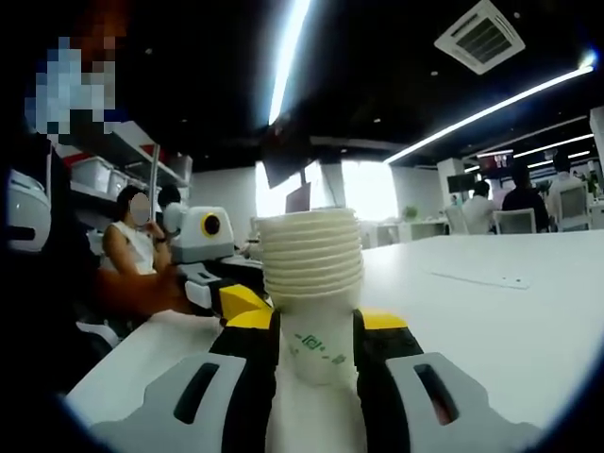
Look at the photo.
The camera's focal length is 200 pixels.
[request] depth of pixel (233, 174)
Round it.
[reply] Around 188 in.
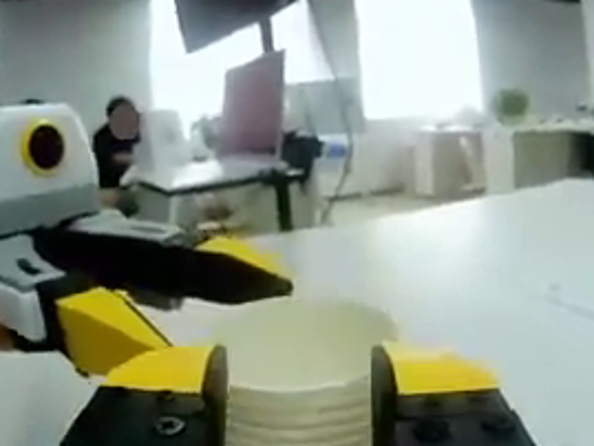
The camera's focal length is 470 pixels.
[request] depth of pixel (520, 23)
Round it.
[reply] Around 222 in.
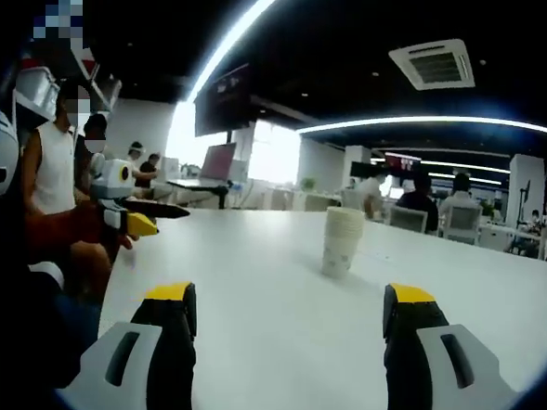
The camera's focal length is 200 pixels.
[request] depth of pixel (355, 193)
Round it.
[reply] Around 87 in.
